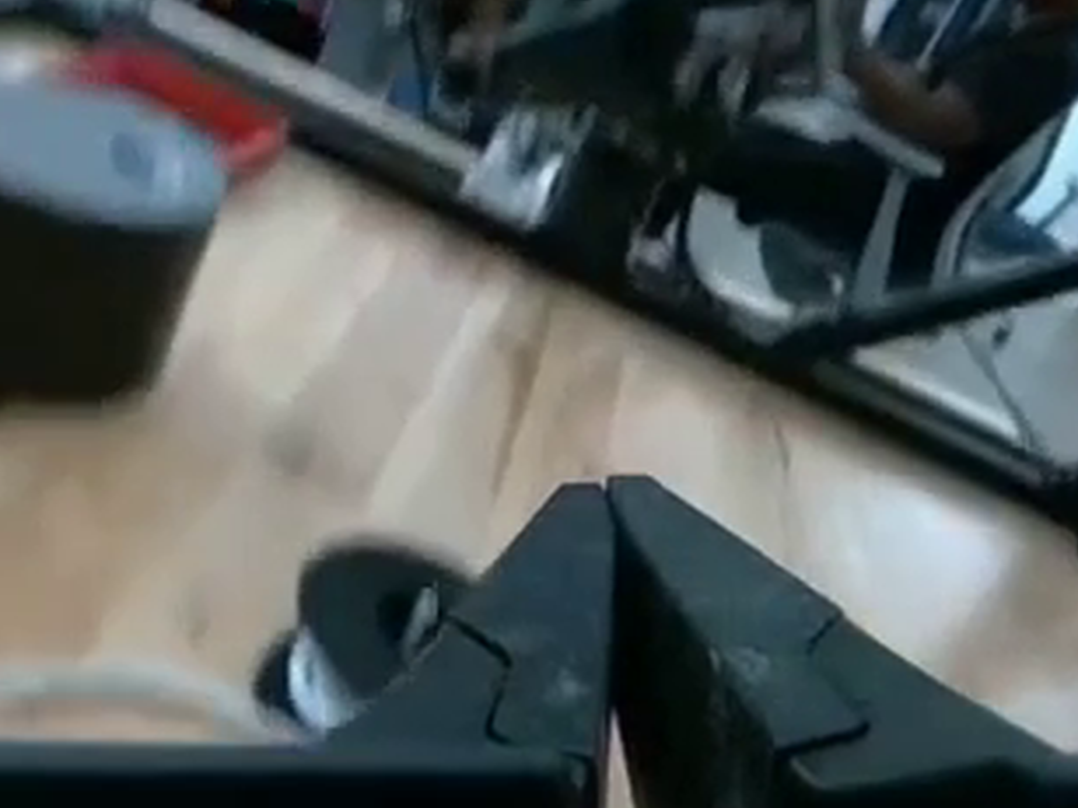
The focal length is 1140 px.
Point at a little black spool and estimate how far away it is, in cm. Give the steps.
Position in the image: (379, 589)
Endpoints: (283, 715), (407, 550)
Apparent size = √((407 − 283)² + (715 − 550)²) = 206 px
Actual size ≈ 5.5 cm
Depth = focal length × actual size ÷ apparent size = 1140 × 5.5 ÷ 206 = 30.4 cm
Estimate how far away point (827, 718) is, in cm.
6.1
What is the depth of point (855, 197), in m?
2.474
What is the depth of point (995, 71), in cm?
240.1
